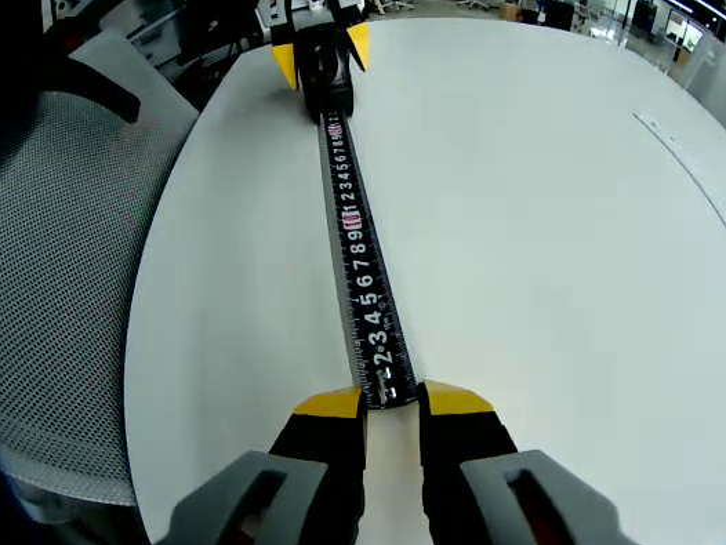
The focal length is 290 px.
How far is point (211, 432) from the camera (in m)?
0.11
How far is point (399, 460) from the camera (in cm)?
10.7
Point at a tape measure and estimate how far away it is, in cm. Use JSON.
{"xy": [384, 373], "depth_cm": 11.9}
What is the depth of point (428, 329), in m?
0.14
